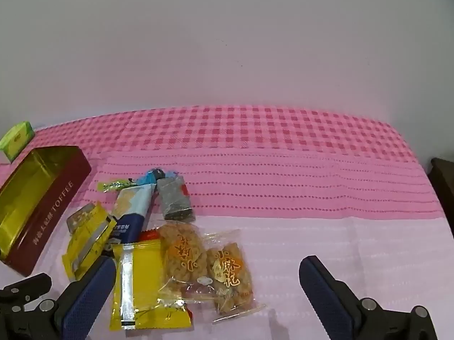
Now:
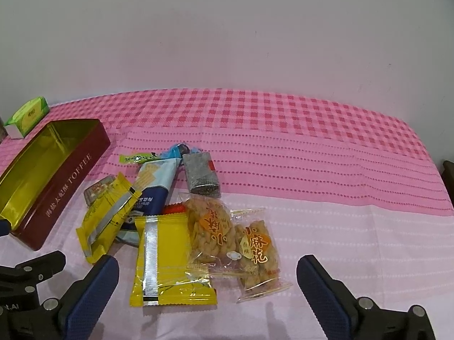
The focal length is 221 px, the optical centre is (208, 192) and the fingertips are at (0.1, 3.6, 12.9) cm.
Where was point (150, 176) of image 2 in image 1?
[127, 203]
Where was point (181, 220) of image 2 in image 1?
[156, 246]
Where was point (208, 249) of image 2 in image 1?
[179, 275]
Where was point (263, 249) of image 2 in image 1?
[235, 272]
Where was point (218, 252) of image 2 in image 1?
[190, 277]
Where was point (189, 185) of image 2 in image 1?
[163, 211]
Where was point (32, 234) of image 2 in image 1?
[20, 261]
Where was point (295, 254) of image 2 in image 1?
[270, 274]
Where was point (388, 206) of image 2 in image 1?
[370, 216]
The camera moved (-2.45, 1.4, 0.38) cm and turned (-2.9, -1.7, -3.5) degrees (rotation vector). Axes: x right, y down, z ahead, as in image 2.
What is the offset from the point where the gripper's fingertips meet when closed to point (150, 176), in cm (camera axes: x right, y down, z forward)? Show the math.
In image 1: (127, 203)
Lens distortion: too large to triangulate
Estimated depth ≈ 27.2 cm
Right of the camera ≈ -7.3 cm
Down from the camera ≈ -2.0 cm
From the fingertips = (right, down, depth) - fingertips = (-7.3, -2.0, 27.2) - (0.1, 3.6, 12.9) = (-7.4, -5.6, 14.3) cm
Would closing now pinch that exact spot? no
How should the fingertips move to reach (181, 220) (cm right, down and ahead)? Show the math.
In image 1: (156, 246)
Lens distortion: too large to triangulate
Estimated depth ≈ 21.6 cm
Right of the camera = (x - centre x) * depth / focal length = (181 - 208) * 21.6 / 221 = -2.6 cm
Down from the camera = (y - centre y) * depth / focal length = (220 - 192) * 21.6 / 221 = 2.7 cm
From the fingertips = (right, down, depth) - fingertips = (-2.6, 2.7, 21.6) - (0.1, 3.6, 12.9) = (-2.7, -0.9, 8.7) cm
Would closing now pinch that exact spot? no
